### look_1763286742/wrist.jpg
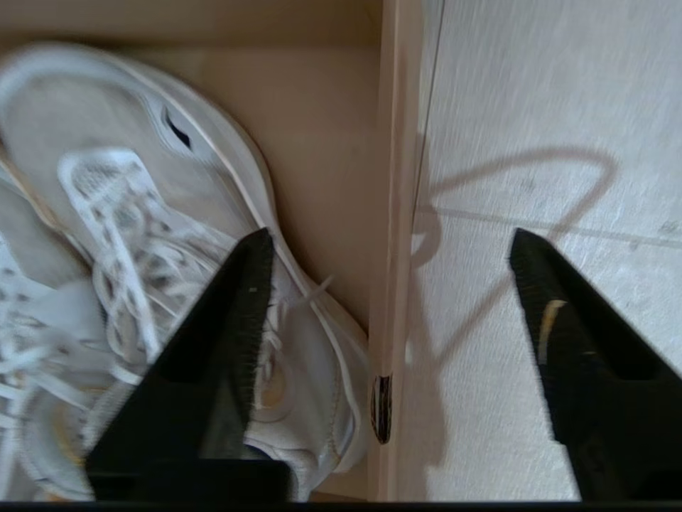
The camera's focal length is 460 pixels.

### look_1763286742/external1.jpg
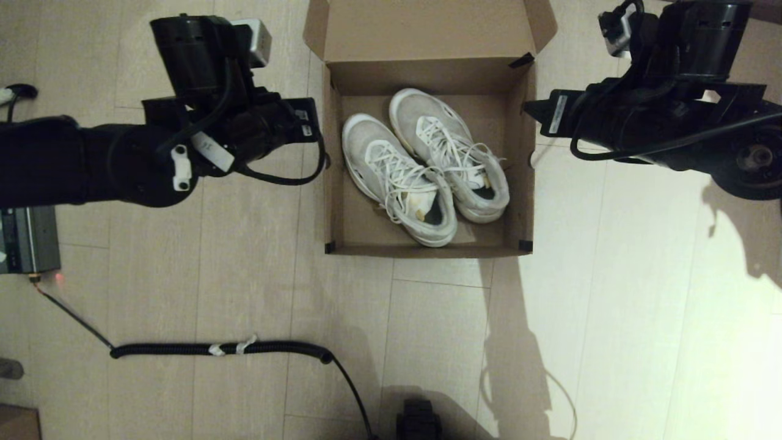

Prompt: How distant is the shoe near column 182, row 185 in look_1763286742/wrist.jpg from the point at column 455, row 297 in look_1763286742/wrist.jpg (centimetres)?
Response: Going straight from the point at column 455, row 297 in look_1763286742/wrist.jpg to the shoe near column 182, row 185 in look_1763286742/wrist.jpg covers 17.5 centimeters.

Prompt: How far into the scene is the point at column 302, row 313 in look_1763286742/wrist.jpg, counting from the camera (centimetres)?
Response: The camera sees the point at column 302, row 313 in look_1763286742/wrist.jpg at a depth of 25.2 centimeters.

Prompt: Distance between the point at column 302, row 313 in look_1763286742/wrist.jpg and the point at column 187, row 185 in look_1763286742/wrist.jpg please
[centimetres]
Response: Going straight from the point at column 302, row 313 in look_1763286742/wrist.jpg to the point at column 187, row 185 in look_1763286742/wrist.jpg covers 9.5 centimeters.

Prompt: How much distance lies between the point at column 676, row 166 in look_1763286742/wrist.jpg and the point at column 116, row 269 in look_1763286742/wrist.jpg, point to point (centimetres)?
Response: As the crow flies, the point at column 676, row 166 in look_1763286742/wrist.jpg to the point at column 116, row 269 in look_1763286742/wrist.jpg is 31.0 centimeters.

